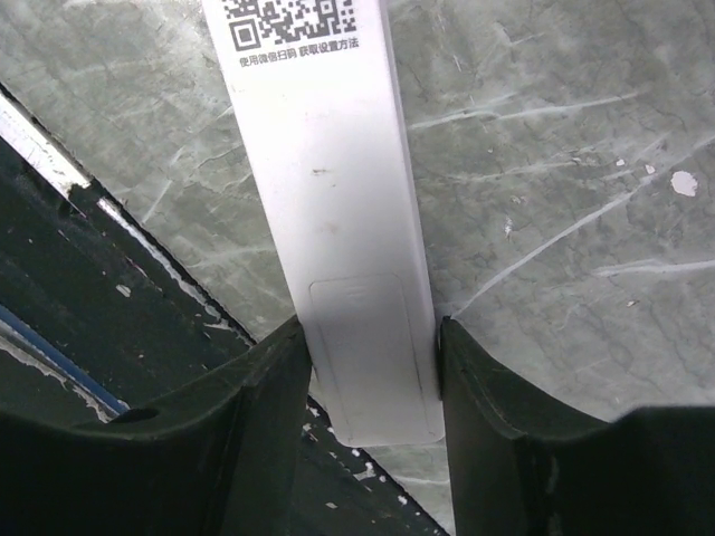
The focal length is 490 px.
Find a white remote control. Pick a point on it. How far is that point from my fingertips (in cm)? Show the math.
Where the fingertips would meet: pixel (375, 326), depth: about 14.9 cm
White remote control: pixel (304, 49), depth: about 9.8 cm
Ahead = object depth - fingertip depth = 9.8 - 14.9 = -5.1 cm
Right of the fingertips: about -1.2 cm
Down from the fingertips: about -6.2 cm
Straight-line distance = sqrt(ahead^2 + right^2 + down^2) = sqrt((-5.1)^2 + (-1.2)^2 + (-6.2)^2) = 8.1 cm
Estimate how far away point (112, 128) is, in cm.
12.9
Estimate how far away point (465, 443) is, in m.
0.094
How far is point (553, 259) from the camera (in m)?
0.139
